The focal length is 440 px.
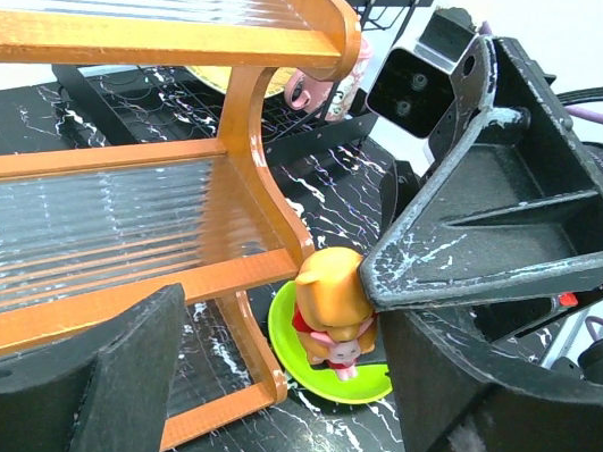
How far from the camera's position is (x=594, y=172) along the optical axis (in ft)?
0.46

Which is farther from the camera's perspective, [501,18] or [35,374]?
[501,18]

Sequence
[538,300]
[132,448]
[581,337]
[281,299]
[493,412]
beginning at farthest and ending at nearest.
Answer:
[581,337] > [281,299] > [538,300] > [132,448] > [493,412]

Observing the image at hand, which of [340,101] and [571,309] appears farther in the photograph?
[340,101]

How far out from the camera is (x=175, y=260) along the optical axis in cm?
28.8

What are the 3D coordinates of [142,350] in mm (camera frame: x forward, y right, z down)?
(98, -36, 28)

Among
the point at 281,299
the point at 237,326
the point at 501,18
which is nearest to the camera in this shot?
the point at 237,326

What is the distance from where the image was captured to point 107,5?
19.9 cm

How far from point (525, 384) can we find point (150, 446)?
85 mm

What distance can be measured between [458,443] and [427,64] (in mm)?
191

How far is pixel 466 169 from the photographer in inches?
5.89

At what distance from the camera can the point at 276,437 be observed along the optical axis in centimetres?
37.5

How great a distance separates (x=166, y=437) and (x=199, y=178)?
19.9 cm

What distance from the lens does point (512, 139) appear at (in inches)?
6.33

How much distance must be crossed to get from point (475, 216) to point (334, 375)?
1.074 feet

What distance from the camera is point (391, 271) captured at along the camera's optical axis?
117mm

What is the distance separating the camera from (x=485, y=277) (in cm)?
12.3

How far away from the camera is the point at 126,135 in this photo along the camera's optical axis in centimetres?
49.3

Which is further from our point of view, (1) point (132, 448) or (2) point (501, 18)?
(2) point (501, 18)

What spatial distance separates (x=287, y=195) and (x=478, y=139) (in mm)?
453

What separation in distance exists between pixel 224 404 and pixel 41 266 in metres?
0.18

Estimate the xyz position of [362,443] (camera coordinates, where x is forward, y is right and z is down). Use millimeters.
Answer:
(396, 56, 198)

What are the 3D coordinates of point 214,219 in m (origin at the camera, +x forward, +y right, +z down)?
(0.322, -0.064, -0.004)
